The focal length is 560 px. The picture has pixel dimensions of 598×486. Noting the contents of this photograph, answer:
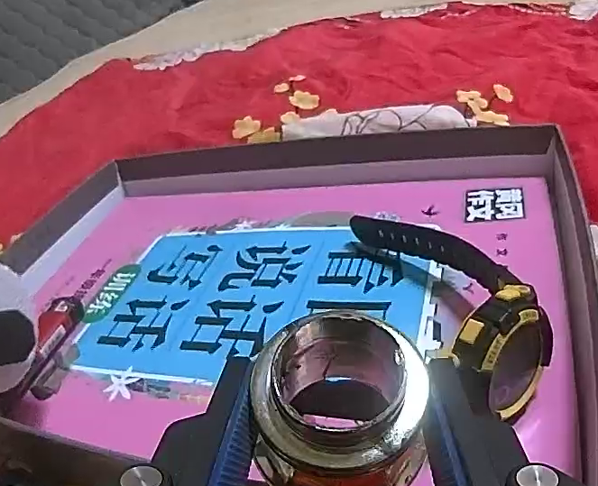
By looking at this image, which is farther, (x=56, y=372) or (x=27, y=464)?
(x=56, y=372)

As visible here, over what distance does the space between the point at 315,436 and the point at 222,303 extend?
0.167 metres

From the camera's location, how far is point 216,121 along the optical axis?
44.8 cm

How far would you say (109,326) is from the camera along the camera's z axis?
268 mm

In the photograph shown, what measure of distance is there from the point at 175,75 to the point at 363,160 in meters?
0.390

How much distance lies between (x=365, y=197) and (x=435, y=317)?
0.114m

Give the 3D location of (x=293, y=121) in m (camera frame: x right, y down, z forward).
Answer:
(-0.005, -0.098, 0.443)

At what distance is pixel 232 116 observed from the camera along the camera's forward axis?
450 mm

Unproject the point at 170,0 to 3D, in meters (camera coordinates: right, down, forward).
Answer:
(-0.341, -0.623, 1.324)

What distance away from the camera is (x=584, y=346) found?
0.562 ft

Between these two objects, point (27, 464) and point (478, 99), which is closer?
point (27, 464)

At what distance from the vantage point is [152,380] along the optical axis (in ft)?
0.743

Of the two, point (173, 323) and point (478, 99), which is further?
point (478, 99)

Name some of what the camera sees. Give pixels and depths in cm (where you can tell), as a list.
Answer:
- shiny metal threaded fitting (336, 412)
- shallow grey box (577, 272)
- black-and-yellow wristwatch (502, 333): 14.9 cm
- red lighter (59, 328): 26.0 cm

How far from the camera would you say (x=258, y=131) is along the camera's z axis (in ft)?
1.412

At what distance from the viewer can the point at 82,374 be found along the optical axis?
0.240 metres

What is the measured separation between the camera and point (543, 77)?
42.3 cm

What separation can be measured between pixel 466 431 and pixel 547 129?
0.240 metres
